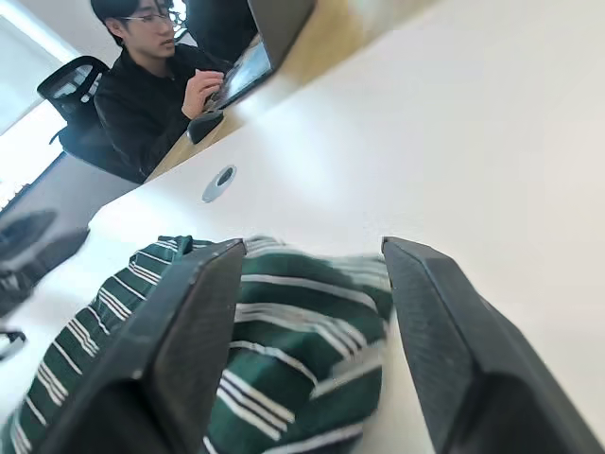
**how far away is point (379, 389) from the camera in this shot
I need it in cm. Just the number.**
11.3

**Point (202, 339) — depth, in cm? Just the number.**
6.7

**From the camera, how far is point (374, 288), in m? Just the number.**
0.137

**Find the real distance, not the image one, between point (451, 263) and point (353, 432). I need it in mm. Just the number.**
77

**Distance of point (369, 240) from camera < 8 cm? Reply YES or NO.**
NO

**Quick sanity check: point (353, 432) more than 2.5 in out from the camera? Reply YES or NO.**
YES

